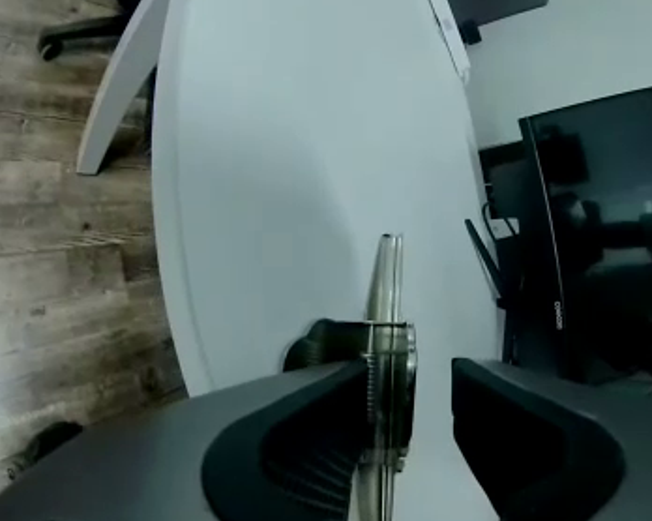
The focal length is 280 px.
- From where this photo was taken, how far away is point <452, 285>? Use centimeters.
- 27.6 cm, roughly.
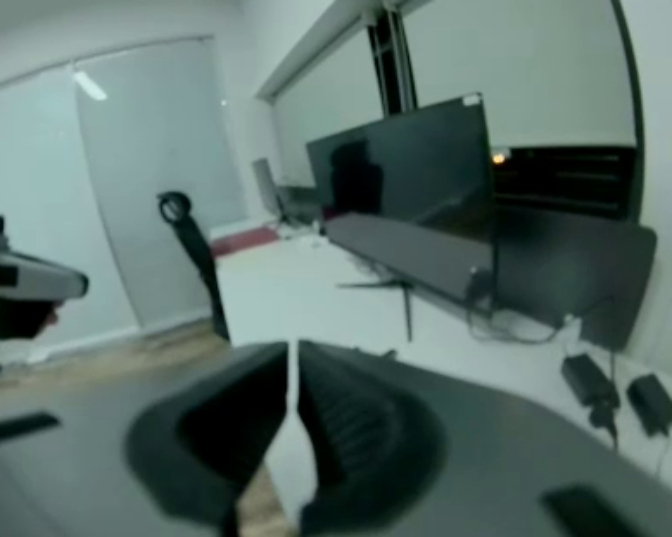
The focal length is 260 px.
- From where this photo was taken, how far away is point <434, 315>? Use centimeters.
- 64.4 cm, roughly.
